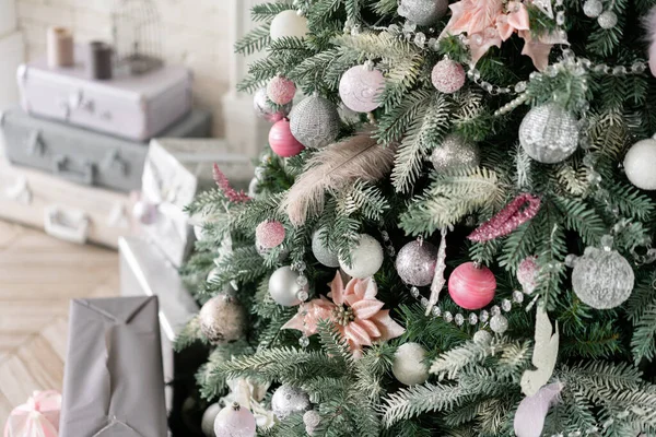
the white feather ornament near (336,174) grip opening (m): 0.06
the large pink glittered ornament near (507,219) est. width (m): 0.03
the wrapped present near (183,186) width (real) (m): 0.22
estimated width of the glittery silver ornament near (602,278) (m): 0.07
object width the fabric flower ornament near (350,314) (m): 0.15
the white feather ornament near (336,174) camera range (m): 1.61
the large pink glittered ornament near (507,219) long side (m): 0.10
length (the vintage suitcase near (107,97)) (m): 0.39
